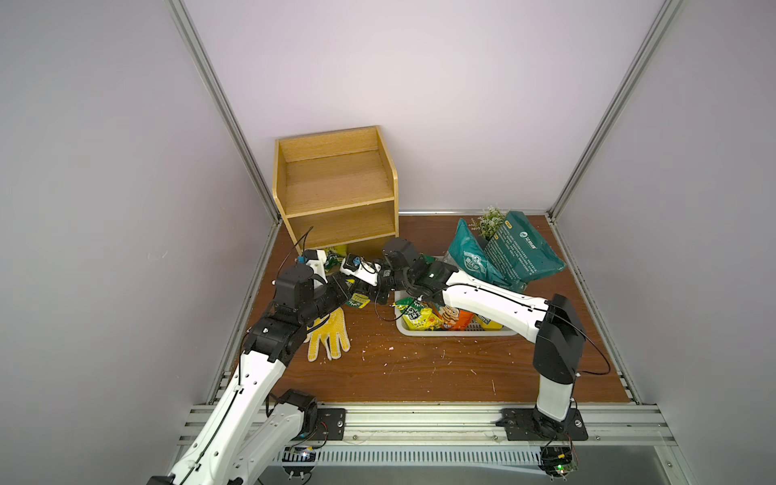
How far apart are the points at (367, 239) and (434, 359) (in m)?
0.415
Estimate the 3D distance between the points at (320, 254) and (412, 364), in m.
0.431
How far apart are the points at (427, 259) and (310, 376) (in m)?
0.484
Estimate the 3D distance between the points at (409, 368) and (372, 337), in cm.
14.5
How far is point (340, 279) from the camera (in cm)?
64.2
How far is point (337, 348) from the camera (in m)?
0.877
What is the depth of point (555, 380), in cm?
49.6
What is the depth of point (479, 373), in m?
0.833
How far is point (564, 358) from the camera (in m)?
0.457
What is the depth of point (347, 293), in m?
0.628
